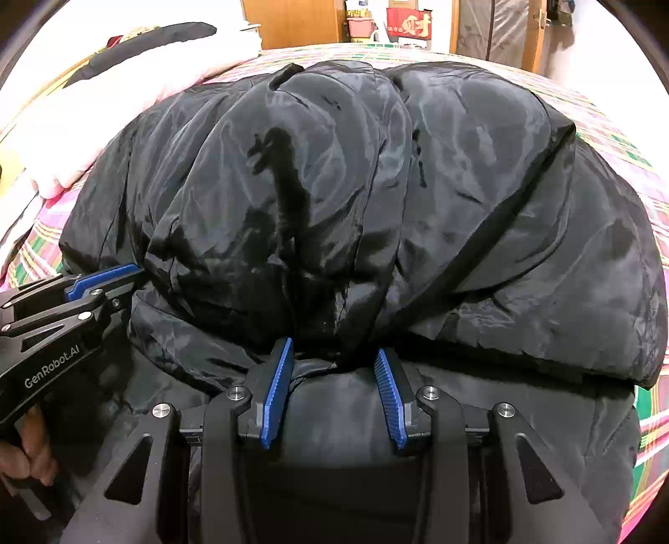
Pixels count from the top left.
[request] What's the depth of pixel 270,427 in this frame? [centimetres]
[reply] Roughly 6.3 cm.
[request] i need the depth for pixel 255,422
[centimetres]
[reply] Roughly 6.1 cm.
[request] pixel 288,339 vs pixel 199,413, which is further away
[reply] Pixel 288,339.
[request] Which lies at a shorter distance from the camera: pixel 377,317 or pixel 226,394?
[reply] Pixel 226,394.
